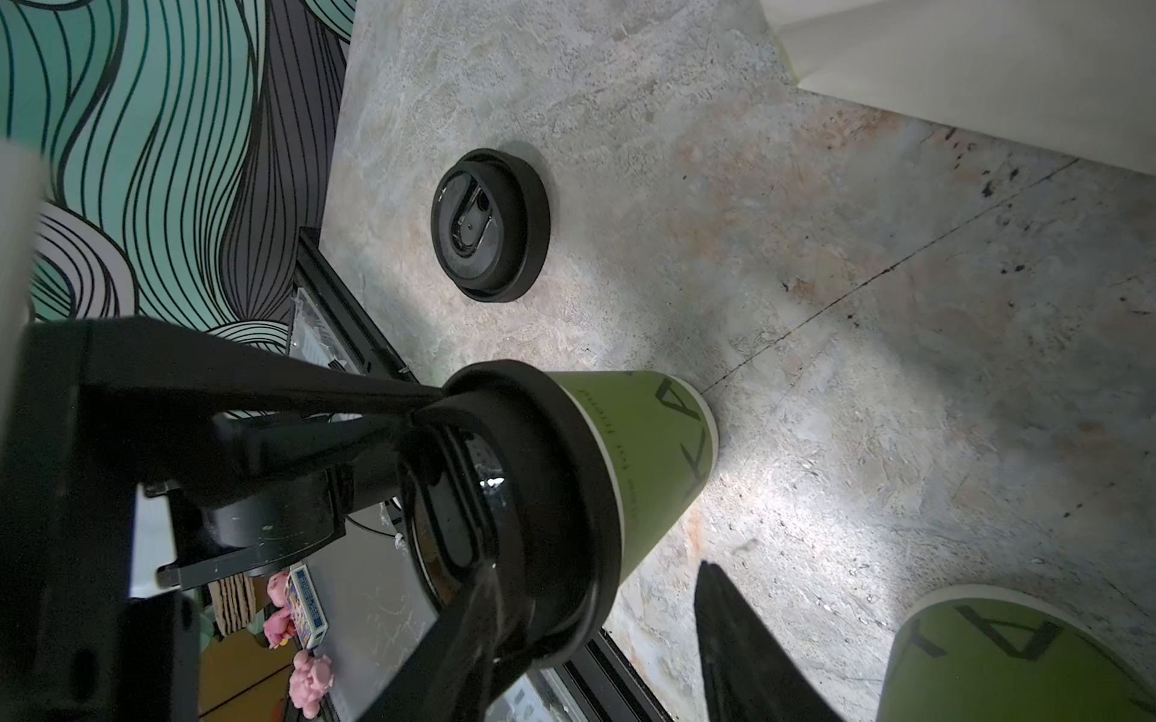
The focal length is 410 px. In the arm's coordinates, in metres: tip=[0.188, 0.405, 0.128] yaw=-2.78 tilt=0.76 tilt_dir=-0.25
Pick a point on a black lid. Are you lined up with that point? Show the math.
Black lid: at (491, 206)
Where the gripper would land if lowered vertically: (622, 561)
Offset right in the image ~ -0.138 m
Offset up in the image ~ 0.123 m
Image right, in the arm's axes = (cos(yaw), sin(yaw)) = (cos(-2.78), sin(-2.78)) = (-0.935, -0.354)
Image up, in the arm's axes = (-sin(yaw), cos(yaw)) = (0.354, -0.935)
Move = offset right * image right + offset up * image up = -0.138 * (-0.935, -0.354) + 0.123 * (0.354, -0.935) = (0.173, -0.066) m
New position = tip + move = (0.188, 0.405) + (0.173, -0.066) = (0.361, 0.339) m
Length of the move = sqrt(0.173**2 + (-0.066)**2) = 0.185 m
Lined up (within 0.02 m)? 0.185 >= 0.02, so no
